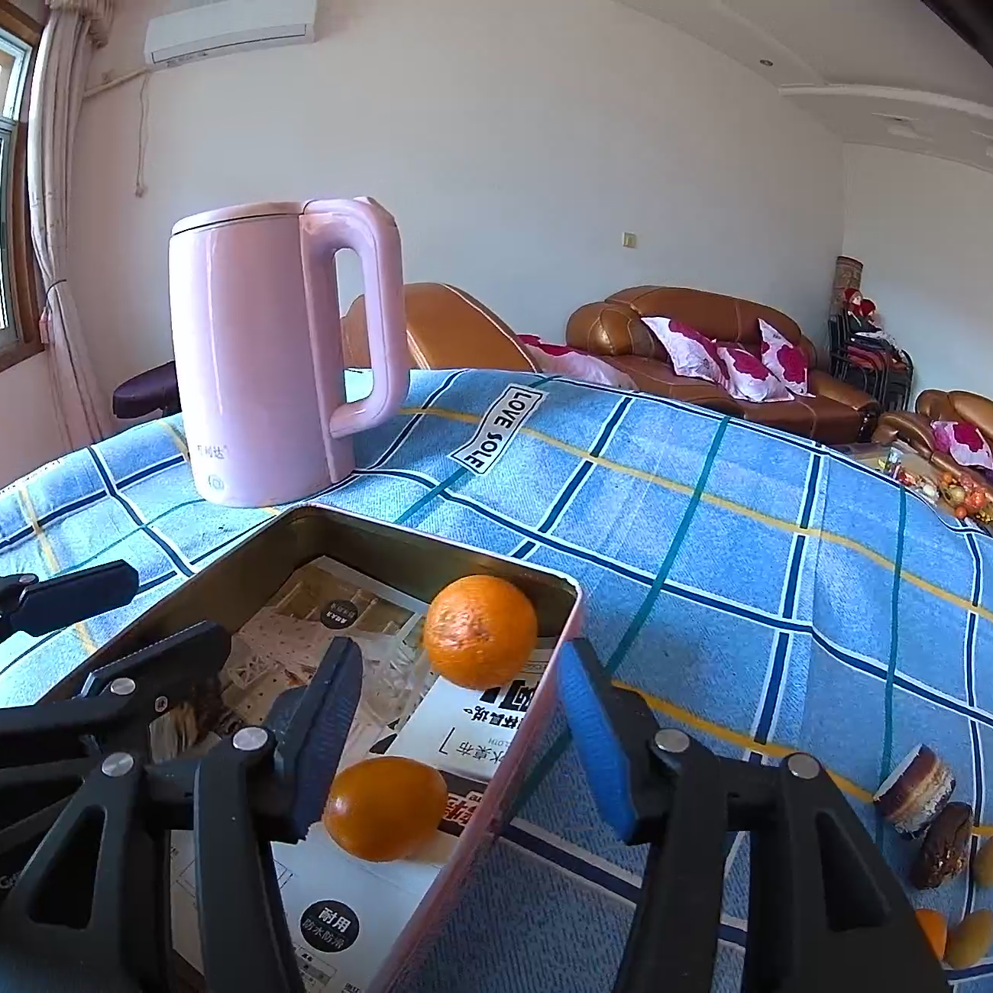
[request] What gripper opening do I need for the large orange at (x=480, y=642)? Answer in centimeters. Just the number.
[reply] 4.6
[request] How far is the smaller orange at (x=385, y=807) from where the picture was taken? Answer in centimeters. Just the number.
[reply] 11.8
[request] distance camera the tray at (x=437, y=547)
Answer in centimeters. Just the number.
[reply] 20.7
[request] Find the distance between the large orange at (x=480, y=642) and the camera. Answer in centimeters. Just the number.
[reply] 17.1
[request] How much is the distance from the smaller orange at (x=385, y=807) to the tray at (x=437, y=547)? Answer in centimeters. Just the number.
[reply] 11.6
